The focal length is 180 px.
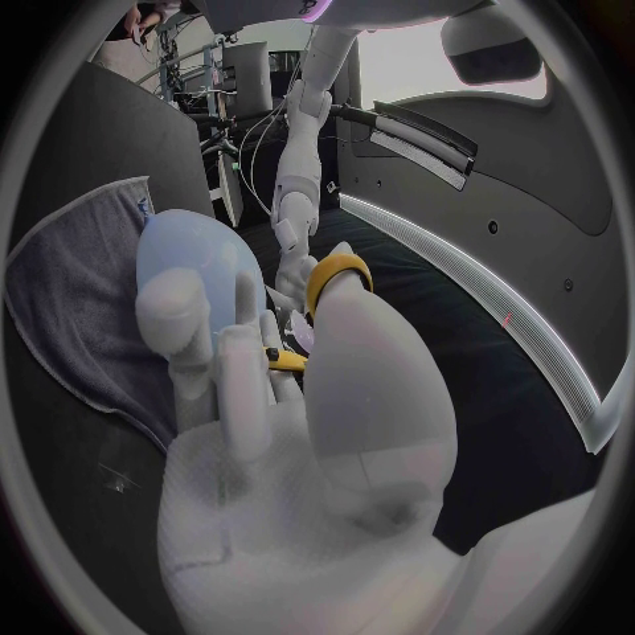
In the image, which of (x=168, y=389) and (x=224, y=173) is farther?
(x=224, y=173)

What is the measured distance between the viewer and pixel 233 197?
1662 mm

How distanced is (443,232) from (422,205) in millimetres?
290

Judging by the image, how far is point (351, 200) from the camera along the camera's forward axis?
232.1 centimetres

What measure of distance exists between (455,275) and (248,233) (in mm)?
2421

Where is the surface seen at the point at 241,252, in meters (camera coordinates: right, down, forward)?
(-0.093, -0.069, 0.217)

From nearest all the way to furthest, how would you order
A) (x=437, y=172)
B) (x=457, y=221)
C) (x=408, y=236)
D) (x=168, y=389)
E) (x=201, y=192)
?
(x=168, y=389) < (x=437, y=172) < (x=201, y=192) < (x=457, y=221) < (x=408, y=236)

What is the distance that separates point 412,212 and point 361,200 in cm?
83.5

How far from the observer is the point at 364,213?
213.6cm

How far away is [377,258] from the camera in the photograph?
5.079 feet

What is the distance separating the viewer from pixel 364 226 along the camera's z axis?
2068mm

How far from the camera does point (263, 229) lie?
2260 millimetres

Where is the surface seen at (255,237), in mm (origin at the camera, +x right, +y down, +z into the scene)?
(-716, -810, 2101)

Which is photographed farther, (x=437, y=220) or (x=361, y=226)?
(x=361, y=226)

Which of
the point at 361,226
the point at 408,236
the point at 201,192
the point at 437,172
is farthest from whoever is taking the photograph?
the point at 361,226

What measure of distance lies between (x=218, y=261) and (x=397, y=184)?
1.975 m

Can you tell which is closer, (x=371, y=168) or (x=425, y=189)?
(x=425, y=189)

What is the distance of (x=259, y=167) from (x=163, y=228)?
8.325 feet

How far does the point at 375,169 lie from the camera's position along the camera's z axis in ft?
5.738

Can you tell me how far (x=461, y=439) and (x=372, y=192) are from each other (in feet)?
7.025

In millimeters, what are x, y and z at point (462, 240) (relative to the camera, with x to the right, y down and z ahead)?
(1207, -503, 1091)

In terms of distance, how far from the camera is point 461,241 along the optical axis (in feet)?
3.638

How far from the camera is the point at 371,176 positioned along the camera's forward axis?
1844 mm
